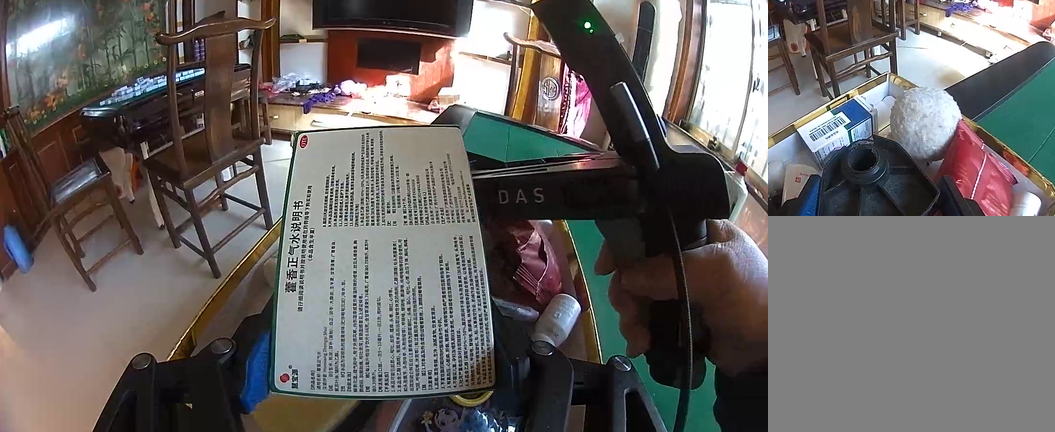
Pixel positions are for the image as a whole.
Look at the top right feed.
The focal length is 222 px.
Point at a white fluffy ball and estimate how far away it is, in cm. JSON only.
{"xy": [924, 125], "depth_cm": 16.5}
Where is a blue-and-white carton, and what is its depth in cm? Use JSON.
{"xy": [840, 129], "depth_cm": 20.3}
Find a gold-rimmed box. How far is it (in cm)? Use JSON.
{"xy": [1045, 190], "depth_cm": 14.9}
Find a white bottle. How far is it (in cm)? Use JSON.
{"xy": [1025, 211], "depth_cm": 14.0}
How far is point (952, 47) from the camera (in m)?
1.986
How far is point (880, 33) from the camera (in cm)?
111.0
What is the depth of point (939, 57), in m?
1.853
